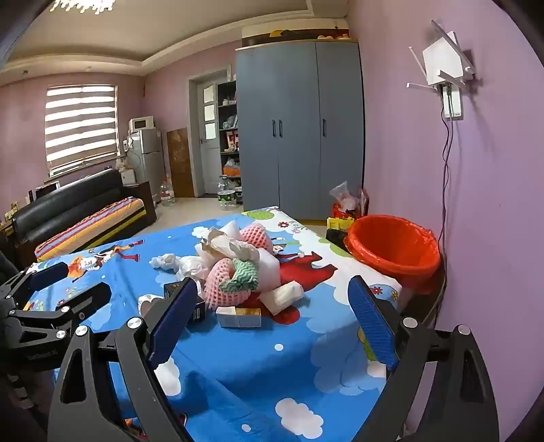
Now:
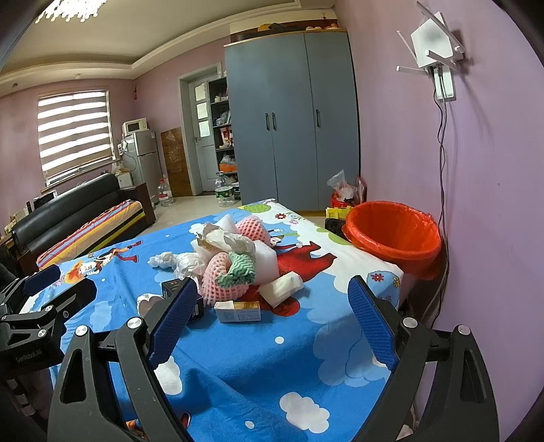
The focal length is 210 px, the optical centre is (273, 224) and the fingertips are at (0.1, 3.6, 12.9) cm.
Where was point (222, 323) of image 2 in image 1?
[223, 328]
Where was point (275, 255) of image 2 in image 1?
[278, 264]
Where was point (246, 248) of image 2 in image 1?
[250, 256]
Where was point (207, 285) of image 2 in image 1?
[210, 290]
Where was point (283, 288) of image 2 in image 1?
[284, 296]
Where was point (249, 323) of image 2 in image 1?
[249, 329]
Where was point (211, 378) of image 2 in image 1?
[210, 381]
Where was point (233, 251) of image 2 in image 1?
[237, 258]
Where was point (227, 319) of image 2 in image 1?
[228, 324]
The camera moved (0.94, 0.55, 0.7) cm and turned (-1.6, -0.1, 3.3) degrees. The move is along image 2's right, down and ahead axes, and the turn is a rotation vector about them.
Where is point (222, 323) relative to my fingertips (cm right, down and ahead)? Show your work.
Match in image 1: (223, 328)
Lens distortion: too large to triangulate
Depth by eye ≈ 29.9 cm
Right of the camera ≈ -8.1 cm
Down from the camera ≈ 15.8 cm
From the fingertips = (right, down, depth) - fingertips = (-8.1, 15.8, 29.9) - (0.1, 3.6, 12.9) = (-8.2, 12.2, 17.0) cm
Between the fingers? no
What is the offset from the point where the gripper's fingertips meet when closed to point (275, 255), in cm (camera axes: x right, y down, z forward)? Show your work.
Match in image 1: (278, 264)
Lens distortion: small
With the camera's turn undone = (278, 264) rotated by (1.6, 0.1, -3.3) degrees = (280, 258)
Disparity in x = 280 - 275 = 5 px, too small to triangulate
Depth by eye ≈ 36.9 cm
Right of the camera ≈ 0.2 cm
Down from the camera ≈ 5.6 cm
From the fingertips = (right, down, depth) - fingertips = (0.2, 5.6, 36.9) - (0.1, 3.6, 12.9) = (0.1, 2.0, 24.0) cm
Between the fingers? no
